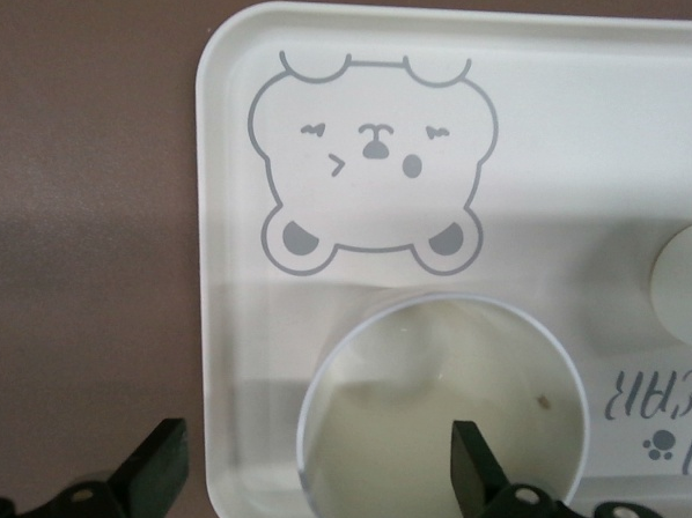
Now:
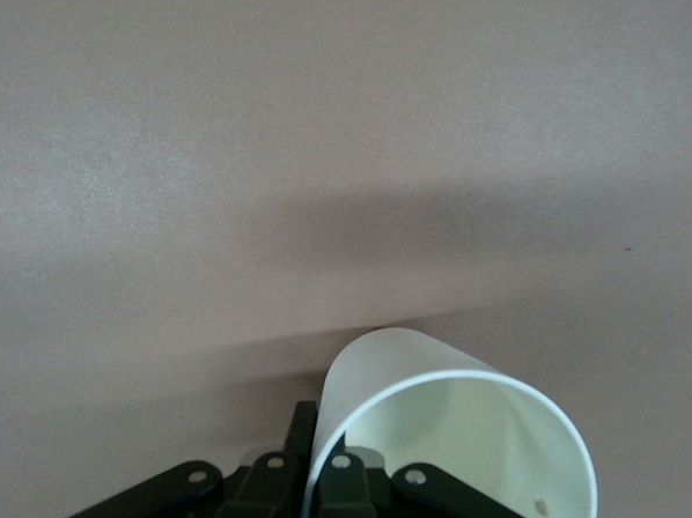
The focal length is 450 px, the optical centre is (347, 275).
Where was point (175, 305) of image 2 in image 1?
out of view
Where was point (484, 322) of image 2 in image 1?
out of view
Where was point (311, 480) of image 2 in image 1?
on the gripper
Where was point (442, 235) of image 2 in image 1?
out of view
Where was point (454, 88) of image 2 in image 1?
out of view
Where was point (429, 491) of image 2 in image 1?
on the gripper
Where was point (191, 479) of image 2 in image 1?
on the gripper
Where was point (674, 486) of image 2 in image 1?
out of view
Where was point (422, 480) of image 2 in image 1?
on the gripper
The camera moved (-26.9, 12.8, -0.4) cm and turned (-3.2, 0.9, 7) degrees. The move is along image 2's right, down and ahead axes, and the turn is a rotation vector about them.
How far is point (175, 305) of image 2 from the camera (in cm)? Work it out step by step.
Same point in image 1: out of view, so can't triangulate
Estimated depth: about 18.4 cm
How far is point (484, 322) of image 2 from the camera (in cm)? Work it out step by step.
Same point in image 1: out of view, so can't triangulate
Estimated depth: about 19.9 cm
